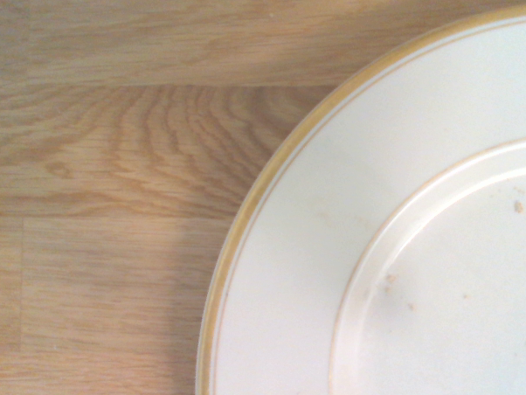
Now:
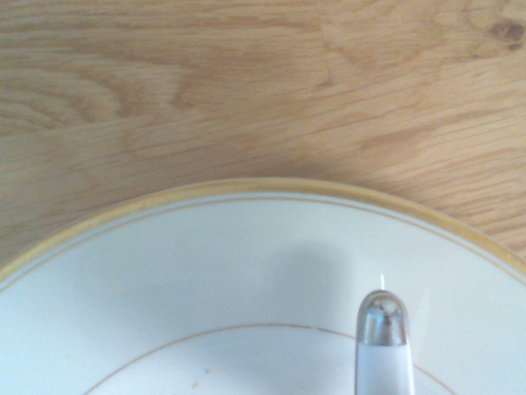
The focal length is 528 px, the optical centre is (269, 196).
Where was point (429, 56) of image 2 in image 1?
out of view
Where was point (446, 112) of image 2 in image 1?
out of view
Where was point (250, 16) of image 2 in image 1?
out of view
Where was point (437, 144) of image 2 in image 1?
out of view
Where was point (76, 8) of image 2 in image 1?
out of view
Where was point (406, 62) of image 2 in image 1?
out of view
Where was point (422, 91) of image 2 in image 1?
out of view
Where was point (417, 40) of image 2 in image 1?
out of view
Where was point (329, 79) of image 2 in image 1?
out of view
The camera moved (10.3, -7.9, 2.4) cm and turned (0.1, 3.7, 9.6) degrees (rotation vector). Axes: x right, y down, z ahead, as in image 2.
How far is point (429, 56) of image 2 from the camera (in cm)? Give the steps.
Same point in image 1: out of view, so can't triangulate
Depth by eye ≈ 18.7 cm
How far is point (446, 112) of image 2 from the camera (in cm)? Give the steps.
Same point in image 1: out of view, so can't triangulate
Depth by eye ≈ 18.7 cm
